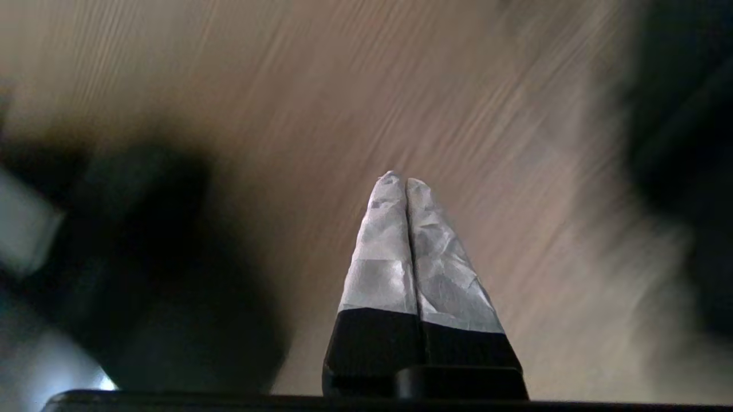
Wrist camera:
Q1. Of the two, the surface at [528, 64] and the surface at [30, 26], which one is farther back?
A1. the surface at [30, 26]

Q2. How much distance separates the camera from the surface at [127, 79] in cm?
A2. ~43 cm

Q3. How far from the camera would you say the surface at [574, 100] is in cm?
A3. ~30 cm

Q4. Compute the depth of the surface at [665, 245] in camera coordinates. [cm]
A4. ~33 cm

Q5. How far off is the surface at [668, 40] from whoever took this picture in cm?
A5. ~26 cm

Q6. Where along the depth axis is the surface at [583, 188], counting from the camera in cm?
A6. ~33 cm

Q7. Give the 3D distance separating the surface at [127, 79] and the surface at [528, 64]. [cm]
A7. ~43 cm

